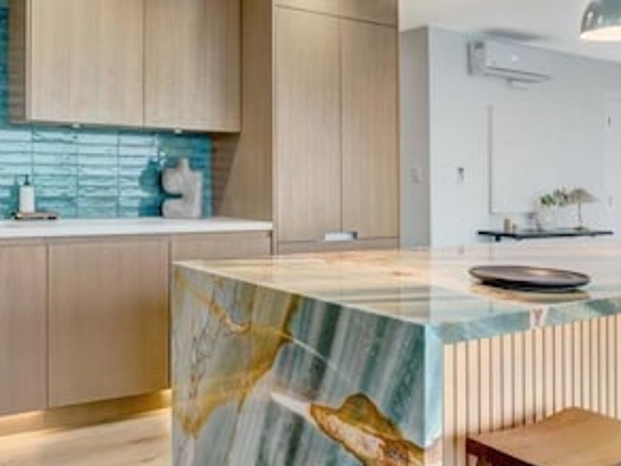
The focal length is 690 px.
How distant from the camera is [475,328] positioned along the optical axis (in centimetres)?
131

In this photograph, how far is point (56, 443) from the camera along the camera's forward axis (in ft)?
10.0

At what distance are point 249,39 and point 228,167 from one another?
0.76m

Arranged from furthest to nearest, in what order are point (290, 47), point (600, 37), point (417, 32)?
point (417, 32) → point (290, 47) → point (600, 37)

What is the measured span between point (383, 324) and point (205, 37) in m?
2.89

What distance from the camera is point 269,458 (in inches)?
65.7

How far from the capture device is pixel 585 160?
23.4 feet

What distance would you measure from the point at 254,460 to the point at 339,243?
2477 millimetres

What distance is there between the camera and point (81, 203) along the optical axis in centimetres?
373

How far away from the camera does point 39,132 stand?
356cm

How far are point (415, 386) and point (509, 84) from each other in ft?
18.0

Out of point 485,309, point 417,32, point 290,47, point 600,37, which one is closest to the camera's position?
point 485,309

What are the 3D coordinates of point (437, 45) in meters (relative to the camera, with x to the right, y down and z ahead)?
(1.00, -1.53, 5.67)

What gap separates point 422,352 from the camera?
1.26 meters

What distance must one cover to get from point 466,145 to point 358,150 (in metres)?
2.10

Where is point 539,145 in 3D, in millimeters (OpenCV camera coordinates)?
(2064, -821, 6621)

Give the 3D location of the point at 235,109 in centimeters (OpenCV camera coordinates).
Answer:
(-45, -72, 395)

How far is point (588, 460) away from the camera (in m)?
1.54

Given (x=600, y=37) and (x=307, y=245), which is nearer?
(x=600, y=37)

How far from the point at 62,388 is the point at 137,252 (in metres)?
0.71

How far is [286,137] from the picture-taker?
3.82 metres

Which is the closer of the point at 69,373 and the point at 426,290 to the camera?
the point at 426,290

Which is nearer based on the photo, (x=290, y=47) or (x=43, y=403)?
(x=43, y=403)
